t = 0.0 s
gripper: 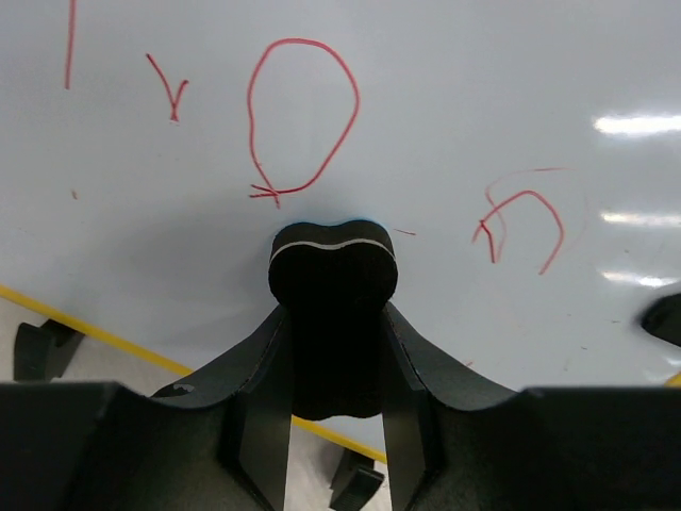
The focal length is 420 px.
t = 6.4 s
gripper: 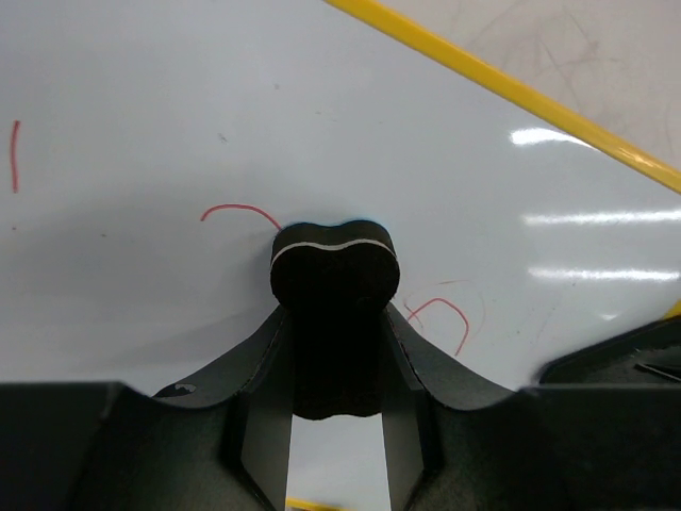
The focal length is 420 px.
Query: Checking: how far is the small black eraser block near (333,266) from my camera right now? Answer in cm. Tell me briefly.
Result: The depth is 12.4 cm.
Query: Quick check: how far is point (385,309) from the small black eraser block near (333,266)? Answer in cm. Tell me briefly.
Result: Just about 2.3 cm.
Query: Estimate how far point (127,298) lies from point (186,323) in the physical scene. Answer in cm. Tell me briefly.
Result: Roughly 2.2 cm in a straight line.
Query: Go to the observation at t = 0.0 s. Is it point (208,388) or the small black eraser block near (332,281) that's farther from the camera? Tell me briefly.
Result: I think the small black eraser block near (332,281).
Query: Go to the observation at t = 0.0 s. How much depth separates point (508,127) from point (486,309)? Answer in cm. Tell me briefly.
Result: I'd say 2.7 cm.
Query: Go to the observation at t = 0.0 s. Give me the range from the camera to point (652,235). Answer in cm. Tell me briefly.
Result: About 12.3 cm from the camera.
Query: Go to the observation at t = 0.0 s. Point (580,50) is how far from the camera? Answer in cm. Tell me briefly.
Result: 10.5 cm, roughly.
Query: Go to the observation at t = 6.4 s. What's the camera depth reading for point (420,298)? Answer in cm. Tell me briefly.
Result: Looks like 15.5 cm.
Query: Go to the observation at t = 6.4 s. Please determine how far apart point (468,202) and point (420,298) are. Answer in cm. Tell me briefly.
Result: That's roughly 3.9 cm.
